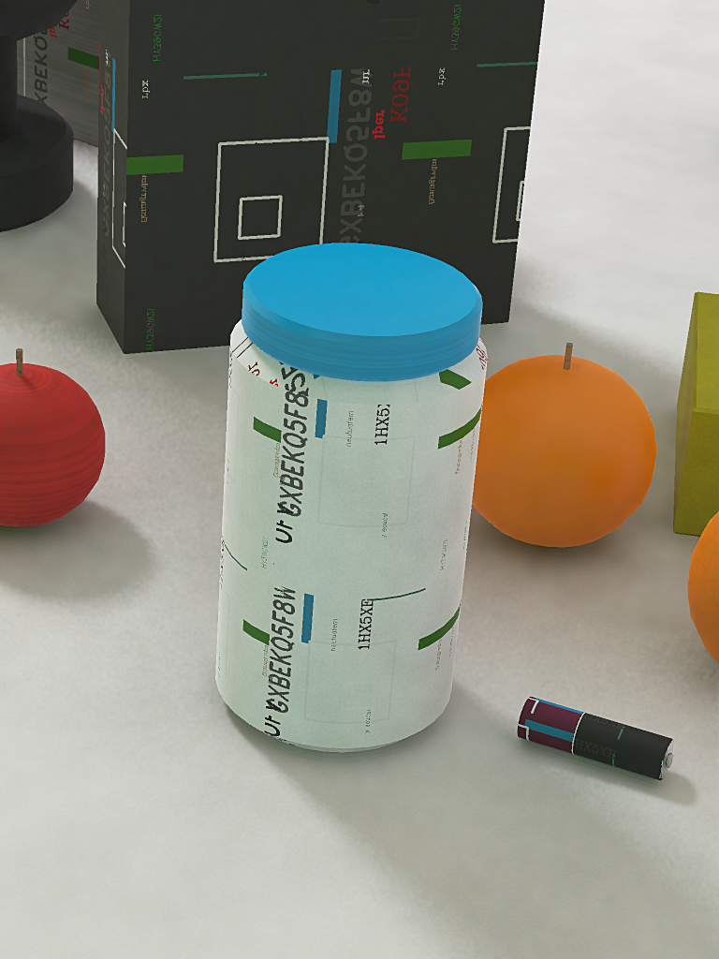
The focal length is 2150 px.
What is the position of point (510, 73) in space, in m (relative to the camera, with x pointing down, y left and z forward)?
(-0.179, -0.067, 0.951)

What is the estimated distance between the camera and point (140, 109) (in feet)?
2.960

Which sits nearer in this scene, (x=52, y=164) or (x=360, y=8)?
(x=360, y=8)

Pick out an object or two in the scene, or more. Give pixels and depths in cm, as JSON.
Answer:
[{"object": "jar", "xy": [347, 493], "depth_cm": 65.3}]

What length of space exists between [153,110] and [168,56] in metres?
0.024

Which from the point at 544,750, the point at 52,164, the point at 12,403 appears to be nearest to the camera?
the point at 544,750

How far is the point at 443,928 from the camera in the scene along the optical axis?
0.634 meters

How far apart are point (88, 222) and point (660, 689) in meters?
0.460

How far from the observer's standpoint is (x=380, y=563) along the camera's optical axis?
66.6 centimetres

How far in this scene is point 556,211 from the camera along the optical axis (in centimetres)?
114.4

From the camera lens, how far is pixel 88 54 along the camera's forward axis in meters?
1.158

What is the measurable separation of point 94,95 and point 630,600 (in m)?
0.506

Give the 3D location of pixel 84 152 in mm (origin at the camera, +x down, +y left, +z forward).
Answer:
(-178, 150, 1172)

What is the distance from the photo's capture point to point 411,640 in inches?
27.04

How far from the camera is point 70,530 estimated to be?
820 mm

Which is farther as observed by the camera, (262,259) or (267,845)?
(262,259)

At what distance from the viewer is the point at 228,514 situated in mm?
687

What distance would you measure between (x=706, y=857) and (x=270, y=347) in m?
0.209
